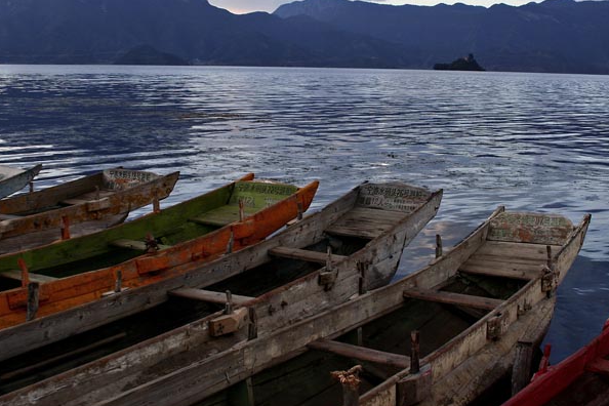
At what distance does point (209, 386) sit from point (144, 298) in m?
3.17

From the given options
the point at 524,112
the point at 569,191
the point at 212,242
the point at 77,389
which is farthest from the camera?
the point at 524,112

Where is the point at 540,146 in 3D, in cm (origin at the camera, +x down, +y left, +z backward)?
(-346, -1441, -3692)

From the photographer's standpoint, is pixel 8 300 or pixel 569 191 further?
pixel 569 191

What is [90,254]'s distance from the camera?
1258 centimetres

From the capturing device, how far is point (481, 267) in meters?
11.6

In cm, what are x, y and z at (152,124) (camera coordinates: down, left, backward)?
(-611, 1168, -4893)

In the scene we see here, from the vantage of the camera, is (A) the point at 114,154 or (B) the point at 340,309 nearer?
(B) the point at 340,309

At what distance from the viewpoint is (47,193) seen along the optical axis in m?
16.1

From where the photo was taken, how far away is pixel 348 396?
5.39m

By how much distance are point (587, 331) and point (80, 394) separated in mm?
9593

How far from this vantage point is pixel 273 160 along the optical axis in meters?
32.5

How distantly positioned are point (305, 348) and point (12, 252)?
23.6 feet

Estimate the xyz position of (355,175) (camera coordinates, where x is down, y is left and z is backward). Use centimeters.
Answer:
(-124, -230, -2801)

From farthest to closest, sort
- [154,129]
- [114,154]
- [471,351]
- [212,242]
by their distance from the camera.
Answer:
[154,129], [114,154], [212,242], [471,351]

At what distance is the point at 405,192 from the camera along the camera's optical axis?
14.7 m

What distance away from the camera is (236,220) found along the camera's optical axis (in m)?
14.7

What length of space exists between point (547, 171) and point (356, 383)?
25.7 m

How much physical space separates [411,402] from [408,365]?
42 cm

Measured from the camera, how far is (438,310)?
1028 cm

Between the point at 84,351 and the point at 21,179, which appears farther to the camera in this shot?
the point at 21,179

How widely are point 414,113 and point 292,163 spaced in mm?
32090

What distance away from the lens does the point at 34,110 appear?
60.2 m
